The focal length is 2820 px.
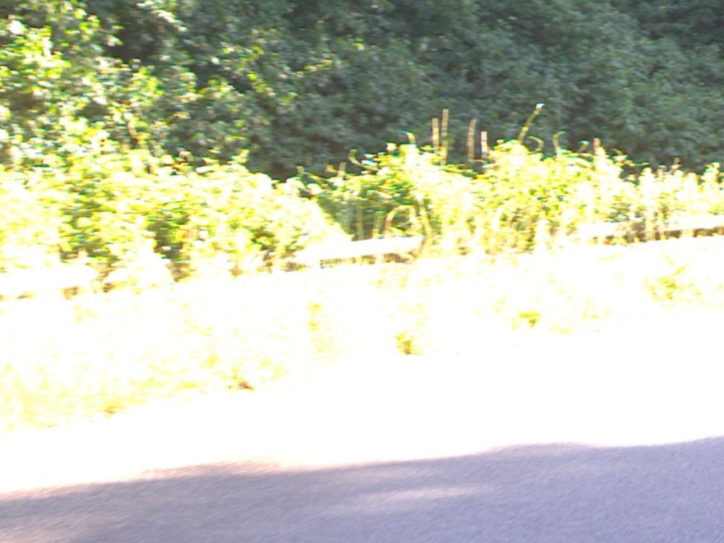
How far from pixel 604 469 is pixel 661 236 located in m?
11.7

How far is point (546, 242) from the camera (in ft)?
74.4

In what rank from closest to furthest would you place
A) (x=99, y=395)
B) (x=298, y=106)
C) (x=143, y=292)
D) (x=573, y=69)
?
(x=99, y=395) < (x=143, y=292) < (x=298, y=106) < (x=573, y=69)

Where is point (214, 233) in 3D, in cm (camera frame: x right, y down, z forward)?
(-94, -24, 1798)

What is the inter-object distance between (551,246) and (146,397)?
8.09 m

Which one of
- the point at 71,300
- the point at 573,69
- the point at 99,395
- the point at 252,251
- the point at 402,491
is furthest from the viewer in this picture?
the point at 573,69

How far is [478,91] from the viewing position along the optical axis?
42435 millimetres

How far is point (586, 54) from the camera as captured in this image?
44564 mm

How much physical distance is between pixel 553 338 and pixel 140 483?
855 cm

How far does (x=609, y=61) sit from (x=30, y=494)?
3266cm

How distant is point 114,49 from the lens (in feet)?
116

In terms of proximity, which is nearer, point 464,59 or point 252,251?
point 252,251

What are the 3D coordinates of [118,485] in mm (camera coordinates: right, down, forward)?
(-1045, 916, 12203)

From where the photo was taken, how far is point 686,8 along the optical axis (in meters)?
47.3

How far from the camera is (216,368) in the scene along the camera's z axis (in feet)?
53.2

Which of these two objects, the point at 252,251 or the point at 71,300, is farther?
the point at 252,251

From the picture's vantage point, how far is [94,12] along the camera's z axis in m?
34.8

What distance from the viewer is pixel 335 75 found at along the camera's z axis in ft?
130

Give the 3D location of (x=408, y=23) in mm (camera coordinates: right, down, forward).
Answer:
(714, -3744, 42735)

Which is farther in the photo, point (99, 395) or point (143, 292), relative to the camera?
point (143, 292)

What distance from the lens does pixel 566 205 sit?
2305 cm

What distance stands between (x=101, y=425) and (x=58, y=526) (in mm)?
3482

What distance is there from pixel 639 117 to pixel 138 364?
95.4 feet
